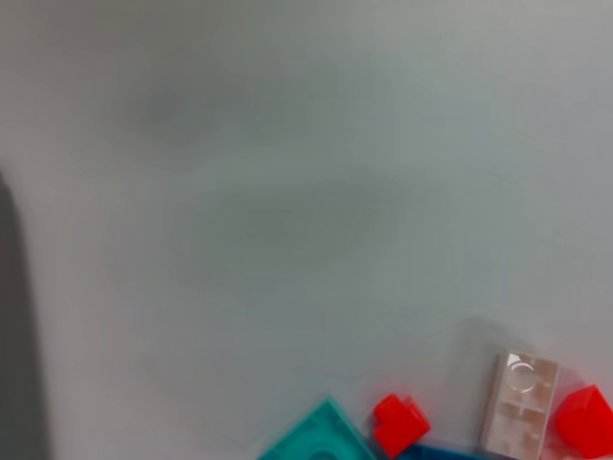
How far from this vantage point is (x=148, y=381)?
0.204m

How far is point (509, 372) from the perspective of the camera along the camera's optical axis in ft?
0.597

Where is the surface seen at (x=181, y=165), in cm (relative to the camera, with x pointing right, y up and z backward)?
(-4.2, 2.4, -20.7)

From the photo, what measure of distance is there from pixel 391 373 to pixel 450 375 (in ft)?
0.063

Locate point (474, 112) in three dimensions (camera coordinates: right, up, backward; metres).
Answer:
(0.058, 0.040, -0.197)

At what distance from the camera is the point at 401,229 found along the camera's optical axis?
197 mm

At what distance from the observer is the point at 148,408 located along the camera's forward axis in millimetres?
203

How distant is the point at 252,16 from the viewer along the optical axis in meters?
0.208

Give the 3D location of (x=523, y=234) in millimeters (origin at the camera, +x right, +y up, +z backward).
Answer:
(73, 0, -192)

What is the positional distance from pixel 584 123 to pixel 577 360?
0.252 feet

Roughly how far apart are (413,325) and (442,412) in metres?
0.029

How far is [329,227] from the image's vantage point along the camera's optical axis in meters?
0.200

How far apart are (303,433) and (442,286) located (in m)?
0.066

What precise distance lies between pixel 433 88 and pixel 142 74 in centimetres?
10.3

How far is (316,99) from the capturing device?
0.203 meters

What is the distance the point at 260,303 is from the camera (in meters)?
0.201

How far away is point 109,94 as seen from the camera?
0.212 meters

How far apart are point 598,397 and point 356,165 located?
0.342ft
